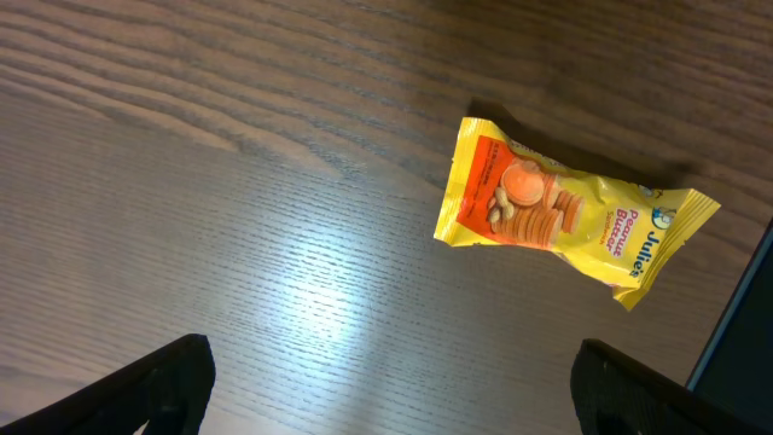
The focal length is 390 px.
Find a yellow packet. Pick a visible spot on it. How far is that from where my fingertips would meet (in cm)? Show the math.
Where the fingertips would meet: pixel (384, 356), depth ~ 9.5 cm
Yellow packet: pixel (522, 201), depth ~ 18.5 cm
Forward = object depth - fingertip depth = 18.5 - 9.5 = 9.0 cm
Right of the fingertips ~ 6.4 cm
Down from the fingertips ~ -4.2 cm
Distance = sqrt(forward**2 + right**2 + down**2) = sqrt(9.0**2 + 6.4**2 + (-4.2)**2) = 11.8 cm
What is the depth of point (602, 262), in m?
0.186
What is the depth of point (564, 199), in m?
0.181
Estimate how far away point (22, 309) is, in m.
0.261
